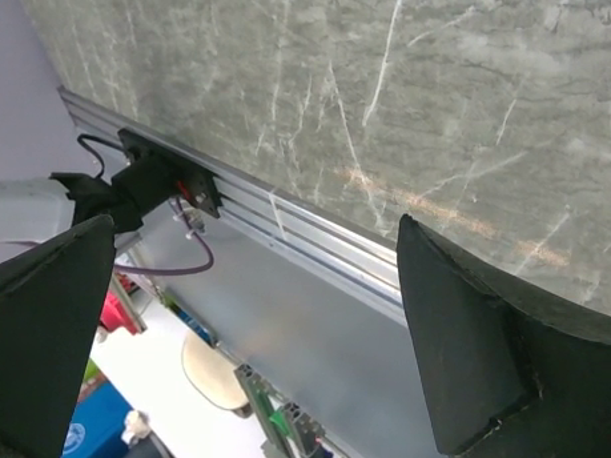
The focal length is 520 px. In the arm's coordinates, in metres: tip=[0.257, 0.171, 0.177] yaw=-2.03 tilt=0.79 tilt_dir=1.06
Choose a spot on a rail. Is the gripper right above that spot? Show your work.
Rail: pixel (288, 234)
Going straight down, the gripper lands at: (530, 7)
Error right in the picture ≈ -0.138 m
Error up in the picture ≈ -0.315 m
Picture right, in the arm's axes = (cos(yaw), sin(yaw)) = (cos(-2.03), sin(-2.03)) = (-0.443, -0.896)
Picture up, in the arm's axes = (-sin(yaw), cos(yaw)) = (0.896, -0.443)
Move = error right × picture right + error up × picture up = -0.138 × (-0.443, -0.896) + (-0.315) × (0.896, -0.443) = (-0.221, 0.263) m
Target = tip + move = (0.257, 0.171) + (-0.221, 0.263) = (0.036, 0.434) m
Distance to move = √((-0.221)² + 0.263²) = 0.344 m
Lined up (within 0.02 m)? 0.344 ≥ 0.02, so no
